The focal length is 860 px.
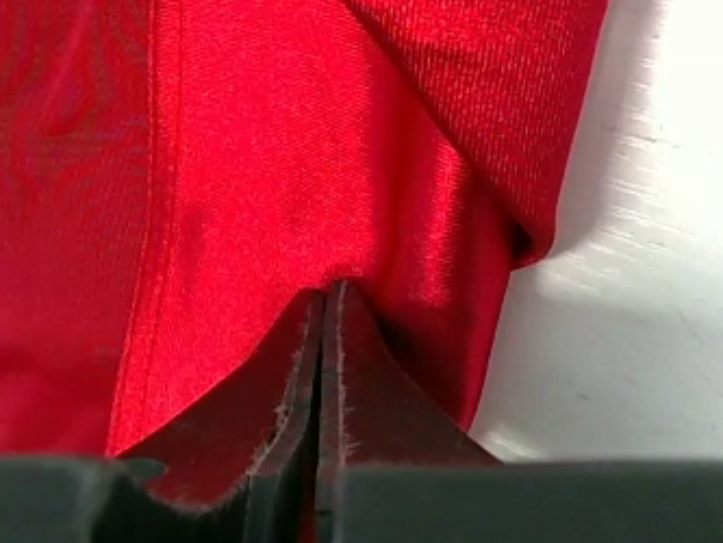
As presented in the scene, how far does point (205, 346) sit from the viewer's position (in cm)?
17.0

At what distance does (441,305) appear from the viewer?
0.13 m

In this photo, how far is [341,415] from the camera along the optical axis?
9.0 cm

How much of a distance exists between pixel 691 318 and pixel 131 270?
4.30 inches

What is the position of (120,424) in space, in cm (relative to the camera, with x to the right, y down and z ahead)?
(-5.4, 3.4, 19.4)

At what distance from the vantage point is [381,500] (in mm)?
34

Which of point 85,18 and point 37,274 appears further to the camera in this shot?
point 37,274

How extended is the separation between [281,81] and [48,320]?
9.2 cm

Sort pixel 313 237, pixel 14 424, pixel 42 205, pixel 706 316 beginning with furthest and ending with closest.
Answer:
pixel 14 424 > pixel 42 205 > pixel 313 237 > pixel 706 316

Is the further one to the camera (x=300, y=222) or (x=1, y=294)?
(x=1, y=294)

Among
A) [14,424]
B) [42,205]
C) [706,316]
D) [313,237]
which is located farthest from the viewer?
[14,424]

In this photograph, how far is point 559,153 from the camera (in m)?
0.12

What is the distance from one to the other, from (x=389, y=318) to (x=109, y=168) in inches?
2.78

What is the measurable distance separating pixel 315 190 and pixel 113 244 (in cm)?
5.8

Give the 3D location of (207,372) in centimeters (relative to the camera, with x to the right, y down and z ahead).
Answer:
(-3.0, 2.0, 17.2)

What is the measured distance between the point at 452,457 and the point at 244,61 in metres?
0.09

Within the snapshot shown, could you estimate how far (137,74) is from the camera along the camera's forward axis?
0.16 metres

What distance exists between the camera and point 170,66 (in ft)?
0.50

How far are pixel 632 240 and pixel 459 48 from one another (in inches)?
1.42

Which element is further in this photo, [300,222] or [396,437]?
[300,222]

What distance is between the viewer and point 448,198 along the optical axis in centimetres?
12.3

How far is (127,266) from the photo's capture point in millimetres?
177

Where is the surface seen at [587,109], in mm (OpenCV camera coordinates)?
(31, -22, 118)
